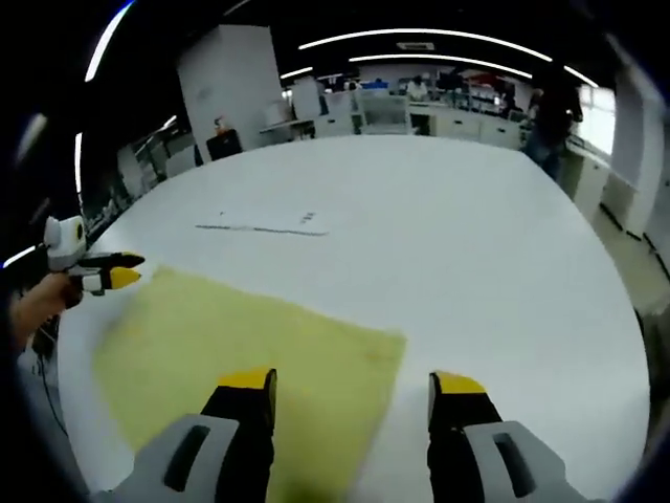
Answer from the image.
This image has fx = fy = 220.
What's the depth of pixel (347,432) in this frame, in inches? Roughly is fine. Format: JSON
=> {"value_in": 4}
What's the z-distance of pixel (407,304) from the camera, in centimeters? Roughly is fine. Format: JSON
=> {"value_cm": 17}
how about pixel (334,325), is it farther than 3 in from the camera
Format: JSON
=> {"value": true}
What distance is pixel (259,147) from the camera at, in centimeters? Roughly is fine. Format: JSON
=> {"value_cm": 239}
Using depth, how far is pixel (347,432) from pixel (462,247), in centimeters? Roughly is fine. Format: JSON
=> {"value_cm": 20}
